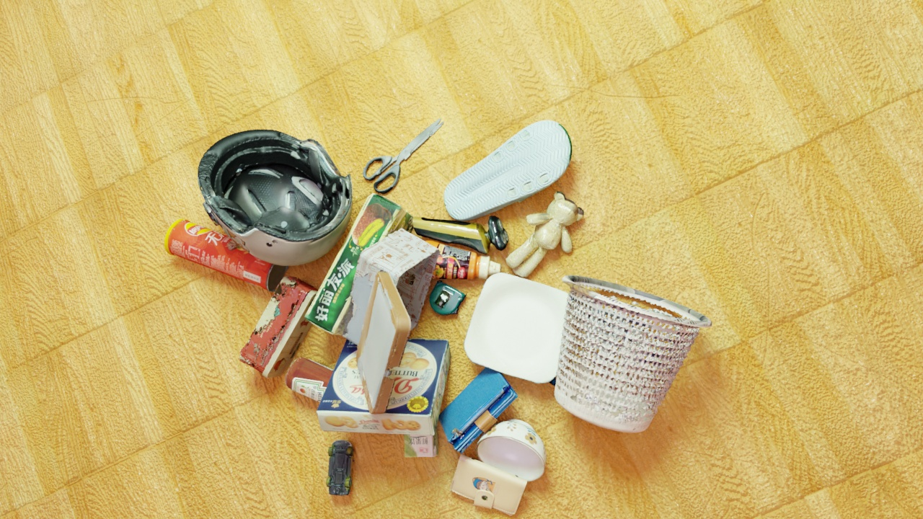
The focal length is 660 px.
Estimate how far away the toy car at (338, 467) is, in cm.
113.0
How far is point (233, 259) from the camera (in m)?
1.157
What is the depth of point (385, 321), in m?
0.957
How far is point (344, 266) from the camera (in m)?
1.096
